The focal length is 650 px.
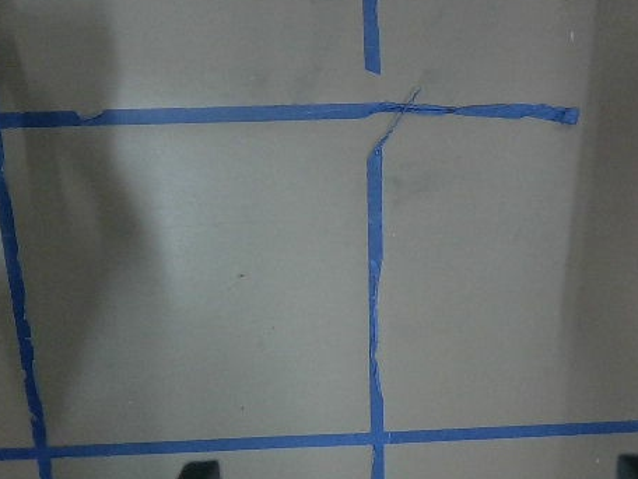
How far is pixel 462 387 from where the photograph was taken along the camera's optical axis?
0.468 m

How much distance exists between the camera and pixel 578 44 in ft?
1.336

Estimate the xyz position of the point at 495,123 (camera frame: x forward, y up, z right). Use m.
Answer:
(0.421, 0.076, 0.117)

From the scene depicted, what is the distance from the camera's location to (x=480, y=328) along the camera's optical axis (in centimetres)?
45.6

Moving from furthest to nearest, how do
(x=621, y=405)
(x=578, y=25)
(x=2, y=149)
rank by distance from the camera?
1. (x=621, y=405)
2. (x=2, y=149)
3. (x=578, y=25)

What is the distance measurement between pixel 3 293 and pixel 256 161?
7.70 inches

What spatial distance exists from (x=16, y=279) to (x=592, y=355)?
0.407 m

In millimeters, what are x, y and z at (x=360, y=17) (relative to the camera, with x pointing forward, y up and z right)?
(407, 139, 26)

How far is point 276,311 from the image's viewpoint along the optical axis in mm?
456

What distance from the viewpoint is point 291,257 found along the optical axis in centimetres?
44.7

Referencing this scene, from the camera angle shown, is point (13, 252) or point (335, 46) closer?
point (335, 46)

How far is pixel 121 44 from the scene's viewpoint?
41.5cm

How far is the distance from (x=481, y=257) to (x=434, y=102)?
0.363 ft

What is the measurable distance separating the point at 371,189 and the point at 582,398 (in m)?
0.222

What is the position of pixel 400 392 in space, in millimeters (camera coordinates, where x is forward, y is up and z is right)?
(470, -112, 60)

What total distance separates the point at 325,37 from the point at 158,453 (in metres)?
0.318

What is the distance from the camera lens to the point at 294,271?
449mm

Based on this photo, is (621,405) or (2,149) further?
(621,405)

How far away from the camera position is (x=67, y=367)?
1.540 ft

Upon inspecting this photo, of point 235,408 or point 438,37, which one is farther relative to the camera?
point 235,408

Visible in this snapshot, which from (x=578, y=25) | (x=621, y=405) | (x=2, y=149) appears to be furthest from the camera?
(x=621, y=405)

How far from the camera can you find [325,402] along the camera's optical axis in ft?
1.551

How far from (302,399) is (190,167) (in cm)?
18.3
